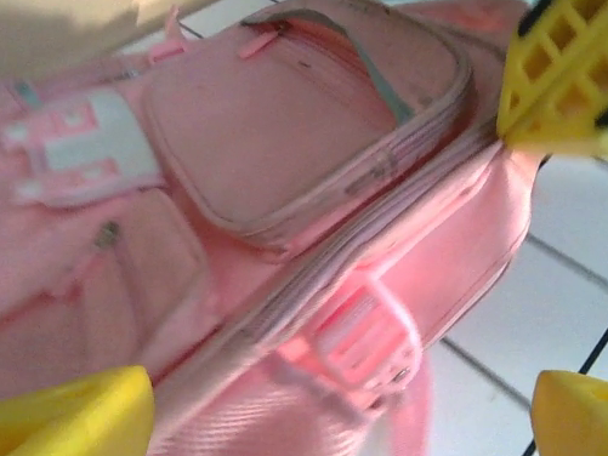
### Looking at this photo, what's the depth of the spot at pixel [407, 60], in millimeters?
~231mm.

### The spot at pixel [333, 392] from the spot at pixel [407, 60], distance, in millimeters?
~158mm.

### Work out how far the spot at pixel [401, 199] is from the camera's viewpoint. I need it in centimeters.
~17.0cm.

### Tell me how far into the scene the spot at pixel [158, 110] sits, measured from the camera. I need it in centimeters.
~31.7cm.

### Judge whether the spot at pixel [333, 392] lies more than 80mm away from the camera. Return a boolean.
True

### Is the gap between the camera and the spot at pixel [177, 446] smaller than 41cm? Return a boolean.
True

